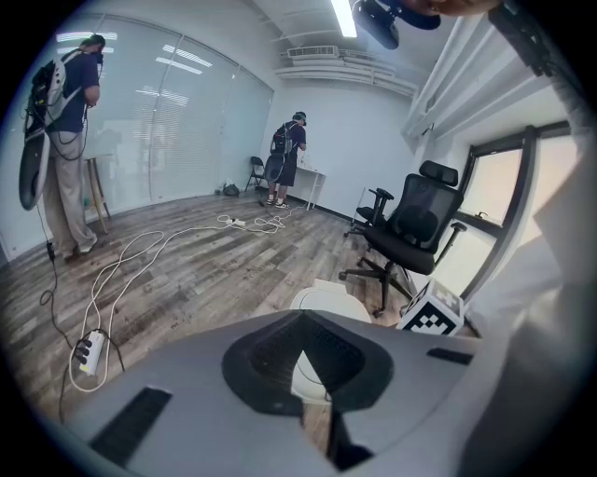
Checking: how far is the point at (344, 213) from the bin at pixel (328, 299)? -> The bin at pixel (328, 299) lies at a distance from the point at (344, 213) of about 2.71 m.
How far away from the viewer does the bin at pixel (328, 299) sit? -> The bin at pixel (328, 299) sits 0.38 m from the camera.
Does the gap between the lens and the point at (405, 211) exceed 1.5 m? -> No.
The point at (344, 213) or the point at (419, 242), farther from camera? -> Between the point at (419, 242) and the point at (344, 213), the one that lies farther from the camera is the point at (344, 213).
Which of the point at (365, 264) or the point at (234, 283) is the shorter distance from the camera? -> The nearer to the camera, of the point at (365, 264) and the point at (234, 283), is the point at (234, 283).
